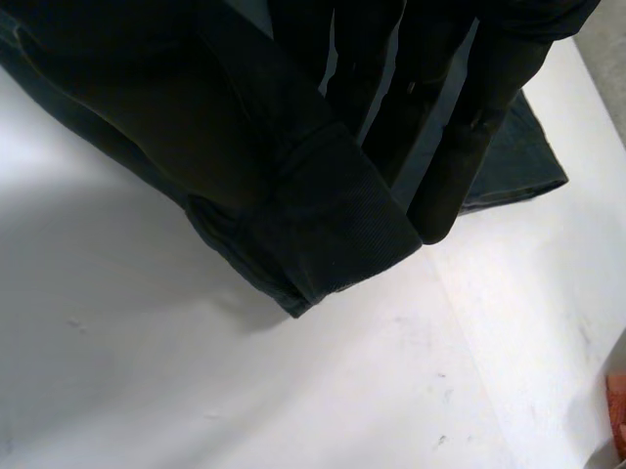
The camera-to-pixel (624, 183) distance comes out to 53cm.
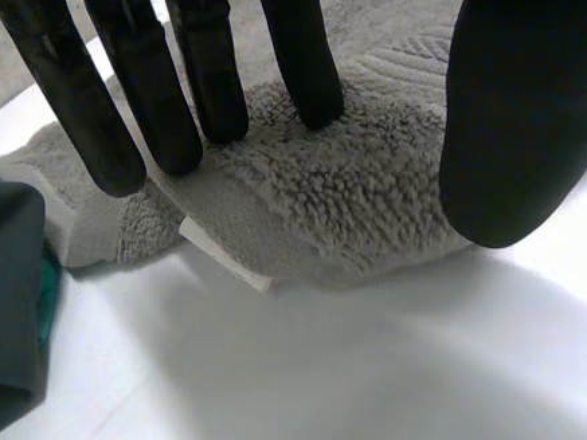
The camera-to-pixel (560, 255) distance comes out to 13cm.
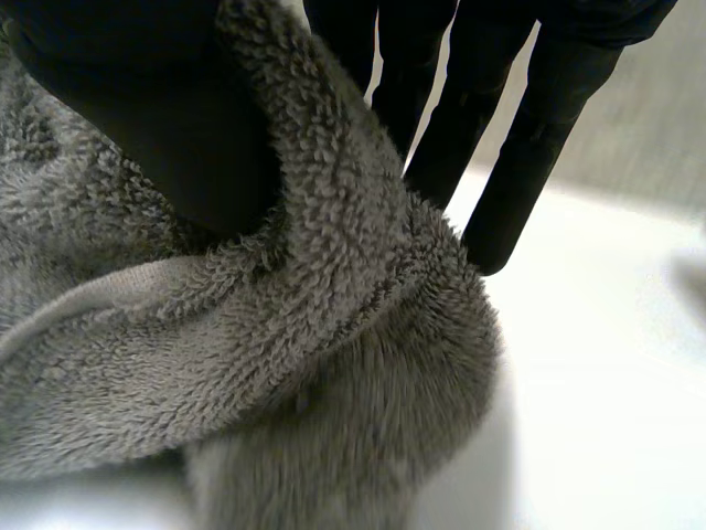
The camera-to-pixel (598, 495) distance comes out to 17cm.
